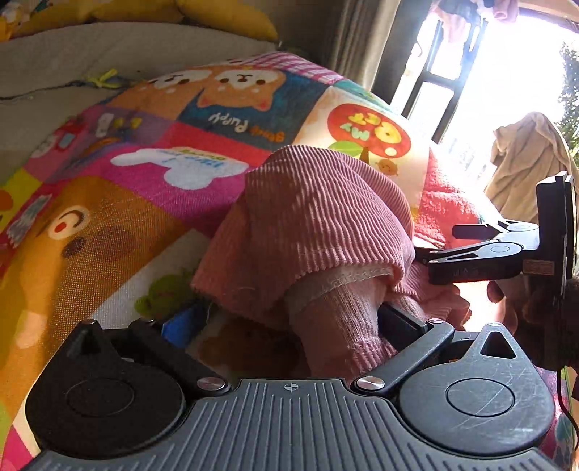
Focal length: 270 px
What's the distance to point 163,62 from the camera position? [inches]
approximately 30.5 in

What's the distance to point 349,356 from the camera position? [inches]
approximately 4.5 in

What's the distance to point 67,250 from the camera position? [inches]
approximately 5.8 in

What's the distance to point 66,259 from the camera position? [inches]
approximately 5.6 in

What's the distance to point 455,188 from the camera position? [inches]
approximately 13.4 in

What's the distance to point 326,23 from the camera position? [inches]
approximately 31.6 in

